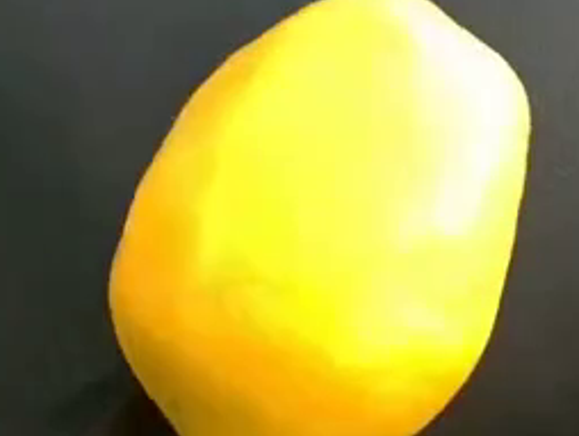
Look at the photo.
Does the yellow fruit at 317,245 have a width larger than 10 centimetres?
No.
